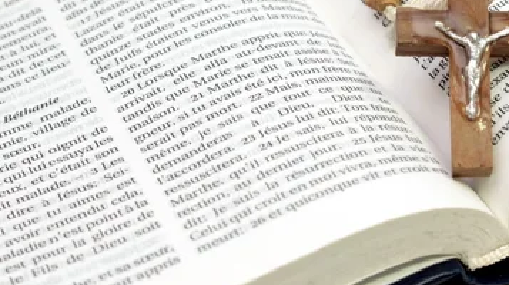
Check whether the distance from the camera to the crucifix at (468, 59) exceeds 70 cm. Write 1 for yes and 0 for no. 0
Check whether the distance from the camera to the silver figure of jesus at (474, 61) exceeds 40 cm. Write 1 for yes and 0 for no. 0
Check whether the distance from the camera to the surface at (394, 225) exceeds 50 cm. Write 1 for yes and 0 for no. 0
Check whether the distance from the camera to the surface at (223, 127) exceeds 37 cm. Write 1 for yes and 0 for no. 0
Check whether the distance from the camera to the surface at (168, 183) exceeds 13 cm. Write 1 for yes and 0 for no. 1
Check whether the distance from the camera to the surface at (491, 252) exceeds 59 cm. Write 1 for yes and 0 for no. 0
